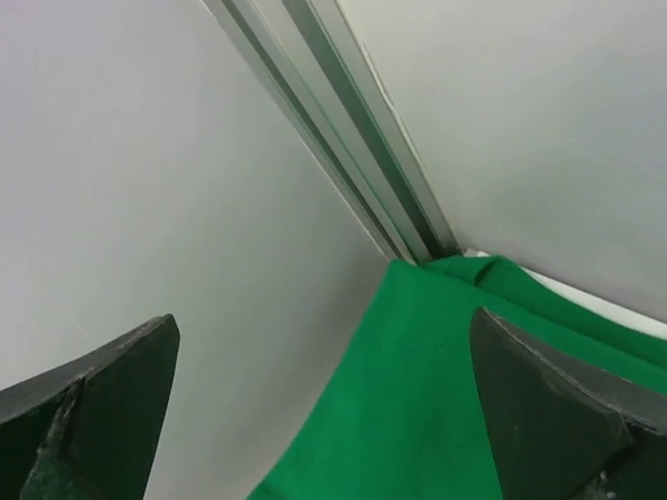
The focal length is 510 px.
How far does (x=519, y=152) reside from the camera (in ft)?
0.619

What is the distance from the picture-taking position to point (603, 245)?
0.203 metres

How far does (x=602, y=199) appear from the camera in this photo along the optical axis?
18.0 cm

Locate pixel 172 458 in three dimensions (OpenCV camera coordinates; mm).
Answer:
(-79, 103, 246)

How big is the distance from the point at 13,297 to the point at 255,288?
103 millimetres

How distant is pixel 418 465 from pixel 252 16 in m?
0.196

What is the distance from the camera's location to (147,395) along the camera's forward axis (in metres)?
0.122

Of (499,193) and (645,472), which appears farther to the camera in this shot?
(499,193)

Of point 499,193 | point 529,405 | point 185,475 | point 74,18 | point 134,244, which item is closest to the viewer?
point 529,405

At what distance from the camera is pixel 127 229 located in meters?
0.189

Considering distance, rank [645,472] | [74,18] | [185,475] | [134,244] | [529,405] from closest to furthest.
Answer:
[645,472] < [529,405] < [74,18] < [134,244] < [185,475]

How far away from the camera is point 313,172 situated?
0.243 meters

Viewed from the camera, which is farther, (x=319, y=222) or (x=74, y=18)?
(x=319, y=222)

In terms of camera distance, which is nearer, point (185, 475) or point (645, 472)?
point (645, 472)

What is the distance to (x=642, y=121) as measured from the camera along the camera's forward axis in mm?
140

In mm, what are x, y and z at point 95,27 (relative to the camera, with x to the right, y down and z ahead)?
(-74, -69, 159)

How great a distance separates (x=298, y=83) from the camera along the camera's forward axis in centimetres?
20.6

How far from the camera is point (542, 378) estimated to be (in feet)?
0.328

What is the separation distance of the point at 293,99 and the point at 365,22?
1.78 inches

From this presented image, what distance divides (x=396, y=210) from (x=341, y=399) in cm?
10.2

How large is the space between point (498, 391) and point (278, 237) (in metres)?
0.140

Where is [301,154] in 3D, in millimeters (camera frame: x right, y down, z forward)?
(-15, -44, 234)

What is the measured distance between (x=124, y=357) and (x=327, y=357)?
7.80 inches
